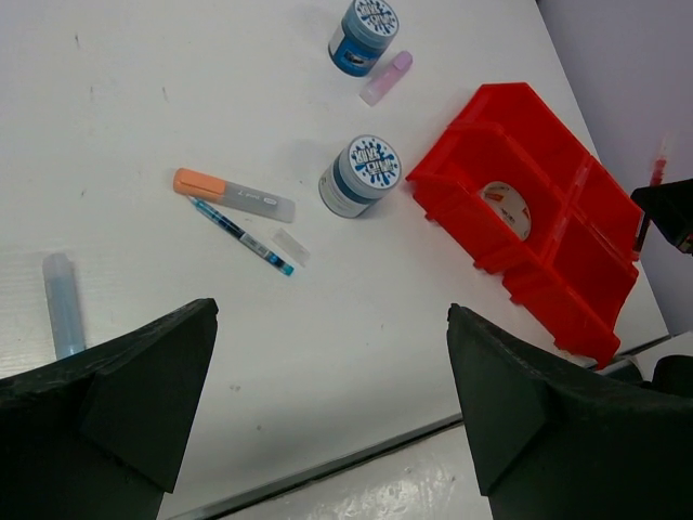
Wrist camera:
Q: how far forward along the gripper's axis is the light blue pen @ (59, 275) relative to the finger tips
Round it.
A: 4 inches
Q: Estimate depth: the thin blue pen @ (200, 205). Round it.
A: 16 inches
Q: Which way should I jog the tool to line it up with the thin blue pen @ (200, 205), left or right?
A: left
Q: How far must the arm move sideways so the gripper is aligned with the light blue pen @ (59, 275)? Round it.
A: 8 inches to the left
